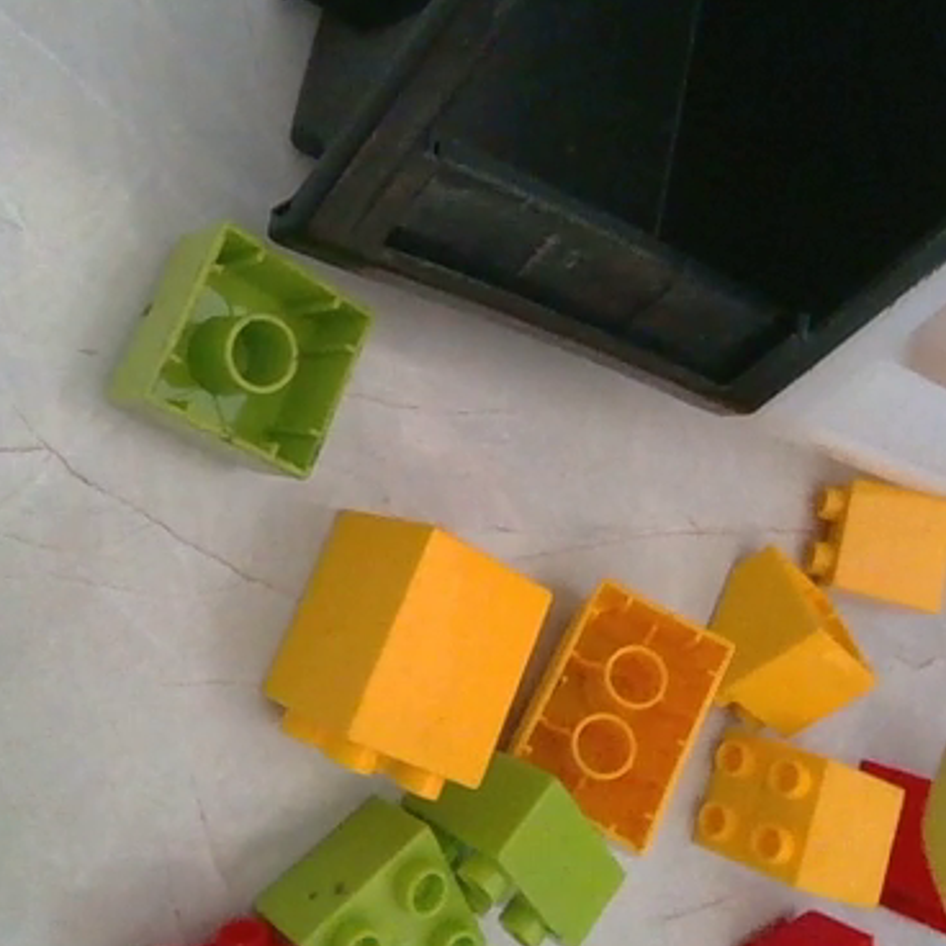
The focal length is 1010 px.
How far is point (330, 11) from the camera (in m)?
0.187
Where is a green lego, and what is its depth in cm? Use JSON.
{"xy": [245, 345], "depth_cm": 17.0}
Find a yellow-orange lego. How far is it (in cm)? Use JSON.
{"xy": [399, 664], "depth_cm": 17.2}
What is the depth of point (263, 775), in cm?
19.0
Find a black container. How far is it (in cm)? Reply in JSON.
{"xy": [656, 88], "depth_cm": 24.6}
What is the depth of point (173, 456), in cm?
17.9
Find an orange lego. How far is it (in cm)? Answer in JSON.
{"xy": [885, 551], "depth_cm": 27.5}
